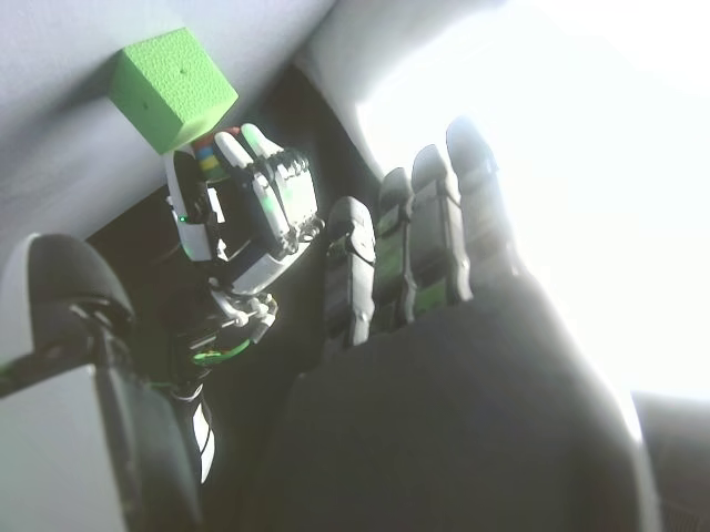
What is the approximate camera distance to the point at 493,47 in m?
0.456

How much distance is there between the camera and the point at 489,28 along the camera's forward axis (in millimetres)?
439

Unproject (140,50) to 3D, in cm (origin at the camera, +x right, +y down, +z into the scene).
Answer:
(-16.2, -15.8, 24.3)

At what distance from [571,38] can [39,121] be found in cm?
51.5

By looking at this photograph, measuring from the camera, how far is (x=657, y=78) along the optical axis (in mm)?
403

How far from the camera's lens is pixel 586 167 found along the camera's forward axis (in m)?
0.511

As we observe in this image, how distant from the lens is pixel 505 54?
0.457 meters

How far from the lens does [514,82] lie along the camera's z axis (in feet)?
1.564

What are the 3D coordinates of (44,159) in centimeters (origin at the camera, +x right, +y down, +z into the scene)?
(-27.6, -10.3, 29.5)

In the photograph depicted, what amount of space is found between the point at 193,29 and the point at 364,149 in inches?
16.09

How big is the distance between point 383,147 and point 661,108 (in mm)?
401

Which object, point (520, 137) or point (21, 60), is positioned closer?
point (21, 60)

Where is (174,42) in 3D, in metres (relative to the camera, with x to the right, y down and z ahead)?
(-0.147, -0.173, 0.259)

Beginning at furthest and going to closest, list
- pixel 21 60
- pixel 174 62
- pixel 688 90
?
pixel 688 90 > pixel 174 62 > pixel 21 60

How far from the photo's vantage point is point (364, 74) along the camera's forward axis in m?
0.544

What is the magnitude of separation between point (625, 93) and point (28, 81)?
0.554 m

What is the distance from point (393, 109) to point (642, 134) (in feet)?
1.129

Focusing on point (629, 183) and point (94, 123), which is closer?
point (94, 123)

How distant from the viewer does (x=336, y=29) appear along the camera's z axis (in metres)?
0.515

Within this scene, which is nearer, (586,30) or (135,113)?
(135,113)

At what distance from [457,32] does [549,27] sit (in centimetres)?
10.7

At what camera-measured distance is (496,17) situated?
42.7 cm

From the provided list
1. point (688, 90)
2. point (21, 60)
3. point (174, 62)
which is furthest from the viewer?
point (688, 90)
